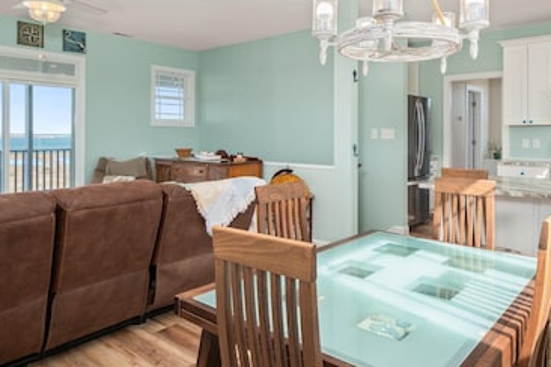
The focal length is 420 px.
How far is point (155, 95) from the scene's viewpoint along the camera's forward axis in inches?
261

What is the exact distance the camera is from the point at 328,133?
5.33 meters

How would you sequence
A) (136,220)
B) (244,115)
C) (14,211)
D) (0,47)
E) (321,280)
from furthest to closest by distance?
(244,115) → (0,47) → (136,220) → (14,211) → (321,280)

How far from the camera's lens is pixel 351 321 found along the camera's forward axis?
4.39ft

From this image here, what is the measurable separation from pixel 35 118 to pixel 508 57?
605 centimetres

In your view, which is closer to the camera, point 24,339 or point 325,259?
point 325,259

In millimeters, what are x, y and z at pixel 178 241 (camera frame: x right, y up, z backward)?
(-615, -361, -2876)

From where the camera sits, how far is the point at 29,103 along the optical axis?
558cm

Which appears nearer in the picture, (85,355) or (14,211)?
(14,211)

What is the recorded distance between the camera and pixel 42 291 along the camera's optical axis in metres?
2.36

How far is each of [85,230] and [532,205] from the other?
2.72 metres

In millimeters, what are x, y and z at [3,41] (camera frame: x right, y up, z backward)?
(-3245, 1740, -5240)

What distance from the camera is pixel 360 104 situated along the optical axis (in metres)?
5.06

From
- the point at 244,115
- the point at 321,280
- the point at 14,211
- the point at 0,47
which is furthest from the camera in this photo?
the point at 244,115

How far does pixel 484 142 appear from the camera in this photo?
7.15 meters

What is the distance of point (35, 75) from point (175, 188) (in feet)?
12.8

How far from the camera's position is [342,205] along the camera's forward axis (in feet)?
13.7

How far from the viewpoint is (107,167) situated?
599 cm

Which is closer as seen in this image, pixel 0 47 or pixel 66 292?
pixel 66 292

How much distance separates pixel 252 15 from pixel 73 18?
87.7 inches

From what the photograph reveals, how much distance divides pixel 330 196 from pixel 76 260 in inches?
107

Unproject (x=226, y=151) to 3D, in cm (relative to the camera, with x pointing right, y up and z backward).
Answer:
(-74, 54, -671)

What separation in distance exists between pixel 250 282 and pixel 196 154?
5.76 m
